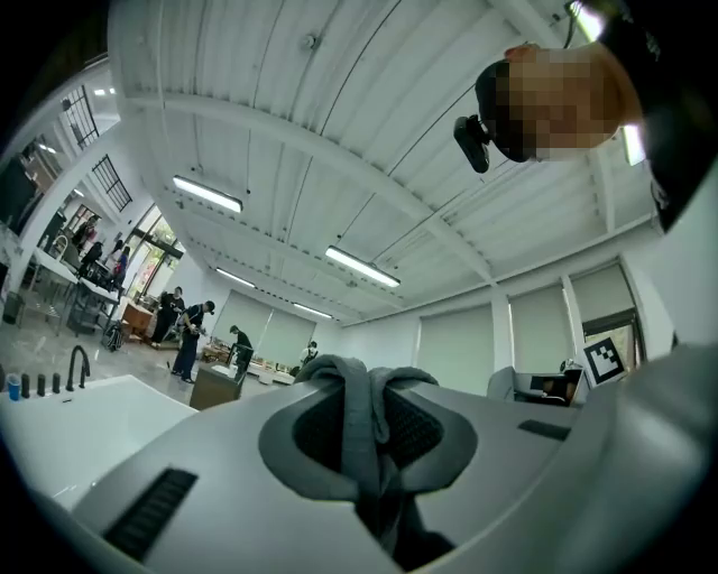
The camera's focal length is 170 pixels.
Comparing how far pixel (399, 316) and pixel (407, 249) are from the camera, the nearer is pixel (407, 249).
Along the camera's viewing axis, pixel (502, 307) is 6.8 ft out.
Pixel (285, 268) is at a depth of 12.0 ft.
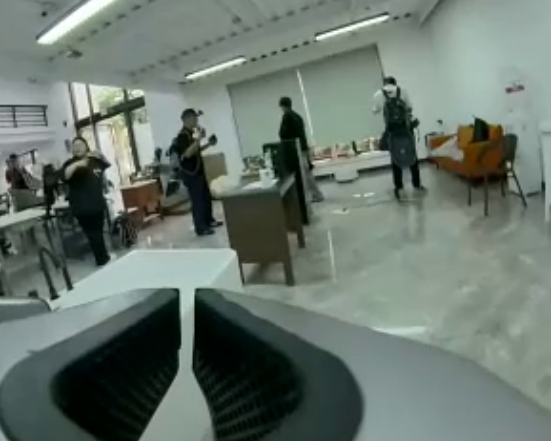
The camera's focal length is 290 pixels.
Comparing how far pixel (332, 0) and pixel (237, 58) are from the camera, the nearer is pixel (332, 0).
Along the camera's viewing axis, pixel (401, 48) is 15.4 ft out.
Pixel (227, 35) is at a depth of 13.0 ft.
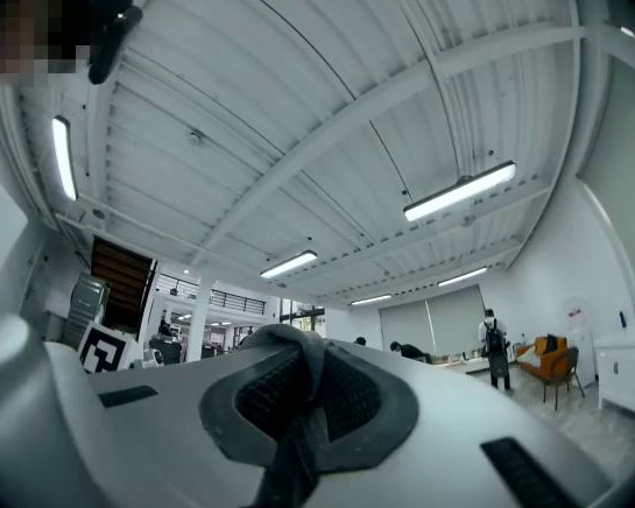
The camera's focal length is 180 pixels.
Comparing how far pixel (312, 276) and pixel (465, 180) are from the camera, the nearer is pixel (465, 180).
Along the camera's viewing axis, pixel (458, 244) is 9.3 ft out.
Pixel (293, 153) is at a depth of 4.4 ft.
